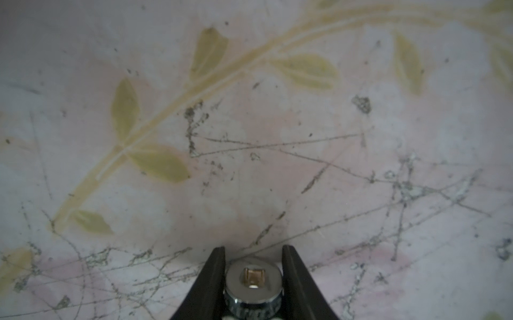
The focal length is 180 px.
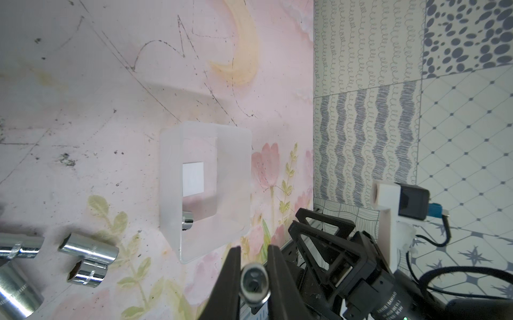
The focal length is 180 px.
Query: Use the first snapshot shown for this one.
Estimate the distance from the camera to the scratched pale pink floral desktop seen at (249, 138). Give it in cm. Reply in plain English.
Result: The scratched pale pink floral desktop seen at (249, 138) appears at a camera distance of 8 cm.
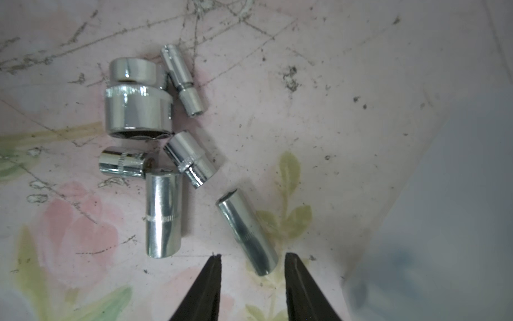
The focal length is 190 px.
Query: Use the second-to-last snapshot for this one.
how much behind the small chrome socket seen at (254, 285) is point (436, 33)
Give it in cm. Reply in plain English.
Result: Relative to the small chrome socket seen at (254, 285), point (436, 33) is further back by 37 cm.
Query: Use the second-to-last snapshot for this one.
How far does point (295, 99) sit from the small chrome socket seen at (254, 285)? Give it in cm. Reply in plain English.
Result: The distance of the small chrome socket seen at (254, 285) from point (295, 99) is about 48 cm.
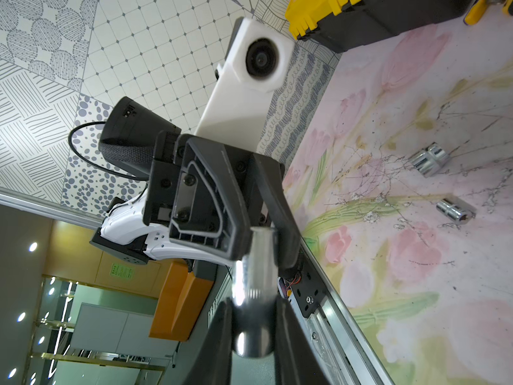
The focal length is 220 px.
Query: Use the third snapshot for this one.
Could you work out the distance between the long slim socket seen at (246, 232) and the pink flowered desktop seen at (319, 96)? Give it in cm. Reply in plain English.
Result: Measured point to point, the long slim socket seen at (246, 232) and the pink flowered desktop seen at (319, 96) are 8 cm apart.
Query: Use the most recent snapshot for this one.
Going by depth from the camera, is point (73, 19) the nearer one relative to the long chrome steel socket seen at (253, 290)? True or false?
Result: False
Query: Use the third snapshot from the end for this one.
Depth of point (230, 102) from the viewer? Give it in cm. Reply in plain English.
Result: In camera coordinates, point (230, 102) has a depth of 32 cm.
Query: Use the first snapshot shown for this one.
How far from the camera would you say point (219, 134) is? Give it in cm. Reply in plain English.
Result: Judging by eye, point (219, 134) is 8 cm from the camera.
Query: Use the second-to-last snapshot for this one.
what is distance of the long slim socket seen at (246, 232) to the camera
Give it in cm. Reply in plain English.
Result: Seen from the camera, the long slim socket seen at (246, 232) lies at a depth of 11 cm.
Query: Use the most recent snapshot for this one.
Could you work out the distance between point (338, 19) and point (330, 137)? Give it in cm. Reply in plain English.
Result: The Euclidean distance from point (338, 19) to point (330, 137) measures 22 cm.
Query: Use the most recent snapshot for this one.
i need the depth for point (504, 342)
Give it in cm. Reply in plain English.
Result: Relative to the camera, point (504, 342) sits at a depth of 19 cm.
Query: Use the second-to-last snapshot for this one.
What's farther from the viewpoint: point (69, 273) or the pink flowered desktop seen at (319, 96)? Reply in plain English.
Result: Checking point (69, 273) against the pink flowered desktop seen at (319, 96), the farther from the camera turns out to be point (69, 273).
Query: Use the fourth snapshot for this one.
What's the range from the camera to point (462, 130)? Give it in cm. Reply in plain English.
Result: The distance from the camera to point (462, 130) is 27 cm.
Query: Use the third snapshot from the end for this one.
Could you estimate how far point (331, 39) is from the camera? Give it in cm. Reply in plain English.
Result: Point (331, 39) appears at a camera distance of 60 cm.
